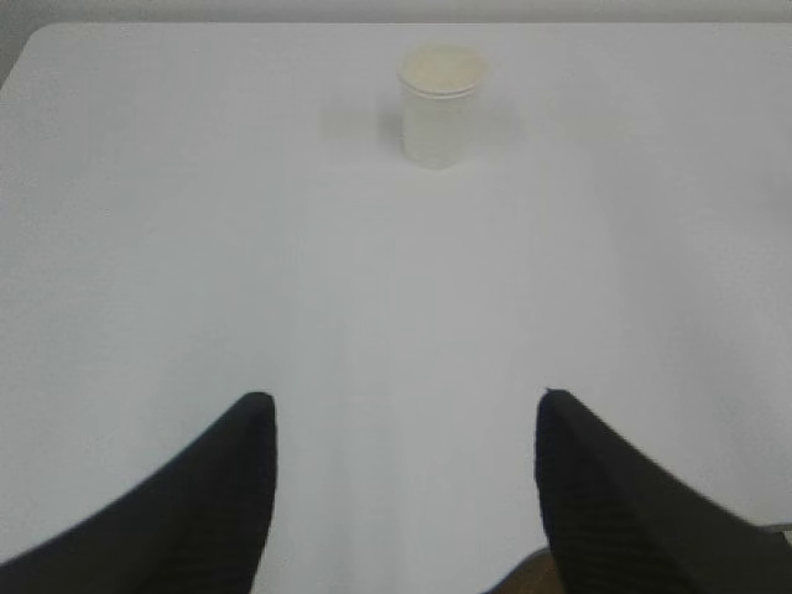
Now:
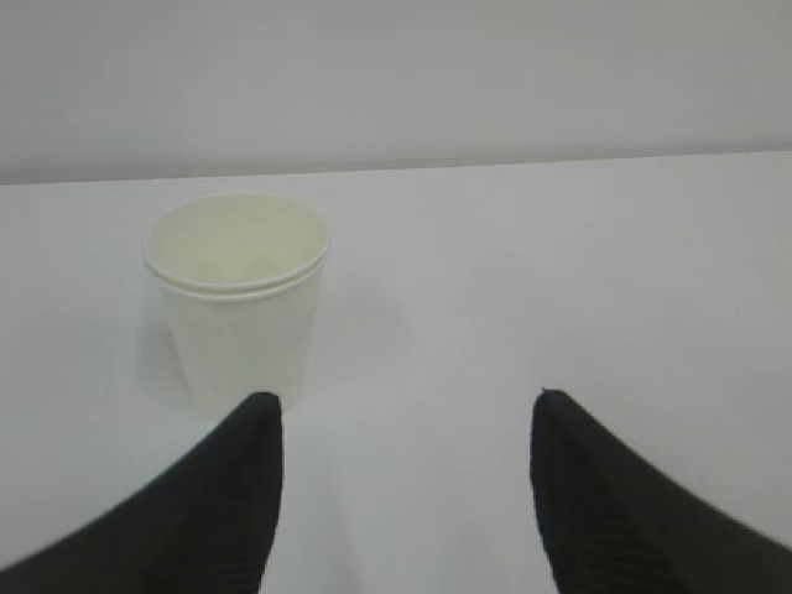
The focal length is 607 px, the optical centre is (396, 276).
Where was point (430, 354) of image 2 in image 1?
[531, 145]
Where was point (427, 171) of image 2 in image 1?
[559, 23]
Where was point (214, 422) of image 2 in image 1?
[414, 164]
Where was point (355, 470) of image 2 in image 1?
[481, 193]
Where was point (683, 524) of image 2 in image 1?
on the gripper
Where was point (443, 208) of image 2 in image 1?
[563, 54]
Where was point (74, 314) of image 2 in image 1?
[341, 103]
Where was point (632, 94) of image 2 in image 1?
out of view
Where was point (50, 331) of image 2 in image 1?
[331, 111]
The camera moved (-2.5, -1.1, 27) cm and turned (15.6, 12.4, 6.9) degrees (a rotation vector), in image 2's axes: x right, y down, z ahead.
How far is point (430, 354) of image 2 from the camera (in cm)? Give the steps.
In image 1: (531, 145)
Lens distortion: small
Without the rotation = (531, 145) rotated by (-15.6, -12.4, -6.9) degrees = (389, 307)
Parallax in y = 307 - 354 = -47 px
Pixels from centre = 307 - 276 = 31 px
Depth = (focal length * move down - pixels from centre * move ahead) / parallax = (607 * (-1.1) - 31 * 27) / (-47) = (-667.7 - 837) / (-47) = -1504.7 / (-47) = 32.0 cm
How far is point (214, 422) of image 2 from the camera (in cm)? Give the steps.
In image 1: (414, 164)
Lens distortion: small
Without the rotation = (414, 164) rotated by (-15.6, -12.4, -6.9) degrees = (278, 337)
Parallax in y = 337 - 422 = -85 px
Pixels from centre = 337 - 276 = 61 px
Depth = (focal length * move down - pixels from centre * move ahead) / parallax = (607 * (-1.1) - 61 * 27) / (-85) = (-667.7 - 1647) / (-85) = -2314.7 / (-85) = 27.2 cm
